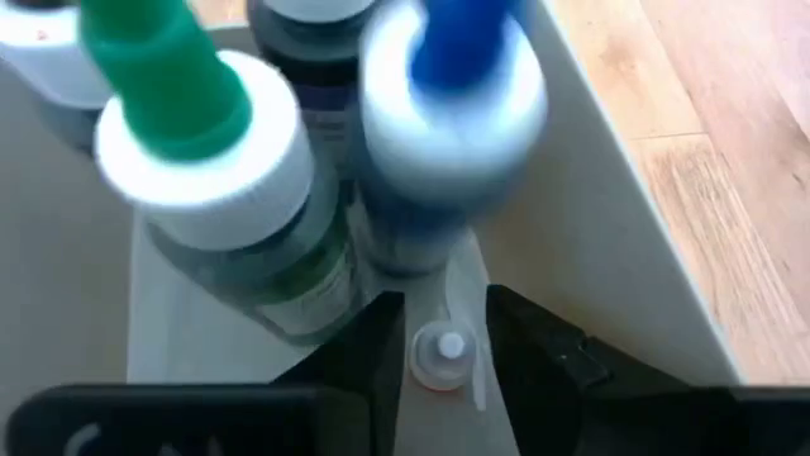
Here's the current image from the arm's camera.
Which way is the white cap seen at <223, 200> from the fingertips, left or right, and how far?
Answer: Left: 3.3 centimeters
